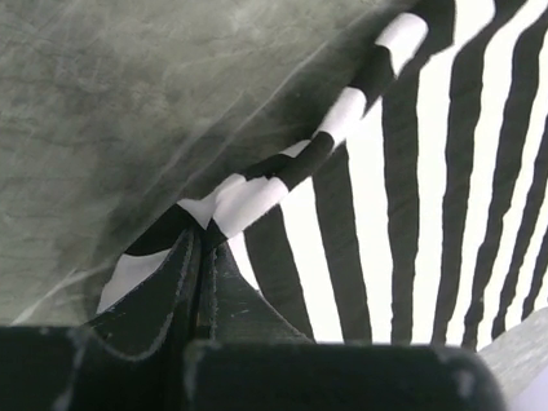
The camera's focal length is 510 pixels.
The estimated depth of the cloth at (255,193) from the camera is 6.0 in.
The distance between the camera and point (12,168) comes out to 5.5 in.
Of the two, point (160,202) and point (180,47), the one nearest the camera is point (180,47).
The image puts point (13,286) at a depth of 6.4 in.
Relative to point (123,115), point (358,5) is further back by 1.0 in.
Relative to the camera, point (286,97) sits at a depth of 7.1 in.
The straight-line distance between point (13,286) and the cloth at (255,193) is 3.5 in.
